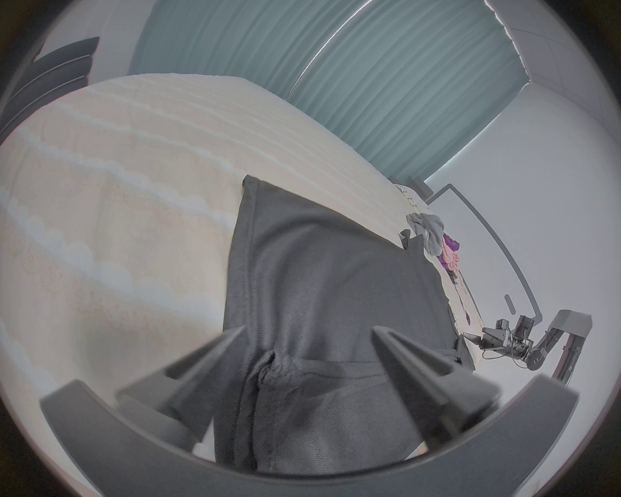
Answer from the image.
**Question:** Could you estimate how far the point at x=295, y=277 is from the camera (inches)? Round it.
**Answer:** about 6 inches

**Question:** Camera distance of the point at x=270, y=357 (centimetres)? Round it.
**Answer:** about 9 centimetres

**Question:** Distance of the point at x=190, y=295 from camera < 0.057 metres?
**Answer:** no

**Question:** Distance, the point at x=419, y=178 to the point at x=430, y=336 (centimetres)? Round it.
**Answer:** about 209 centimetres

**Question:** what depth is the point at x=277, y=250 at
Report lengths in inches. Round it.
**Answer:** about 6 inches

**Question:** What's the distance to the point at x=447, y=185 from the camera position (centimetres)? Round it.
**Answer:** about 144 centimetres

